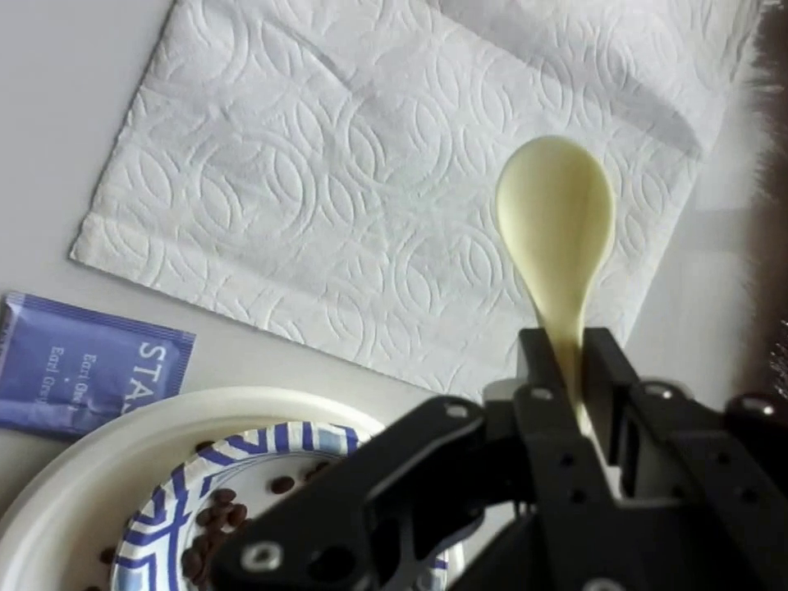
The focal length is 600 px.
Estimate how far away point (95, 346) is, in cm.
27.3
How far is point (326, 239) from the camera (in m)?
0.297
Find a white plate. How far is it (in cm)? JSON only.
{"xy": [66, 515], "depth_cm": 27.0}
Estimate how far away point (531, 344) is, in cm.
15.7
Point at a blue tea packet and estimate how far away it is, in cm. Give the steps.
Location: (89, 364)
Opposite edges: (70, 436), (100, 312)
Apparent size = √((100 − 70)² + (436 − 312)²) = 128 px
True size ≈ 5.8 cm
Depth = focal length × true size / apparent size = 600 × 5.8 / 128 = 27.2 cm
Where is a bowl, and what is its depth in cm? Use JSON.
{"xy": [289, 450], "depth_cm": 27.8}
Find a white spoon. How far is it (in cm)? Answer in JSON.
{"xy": [556, 206], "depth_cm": 17.2}
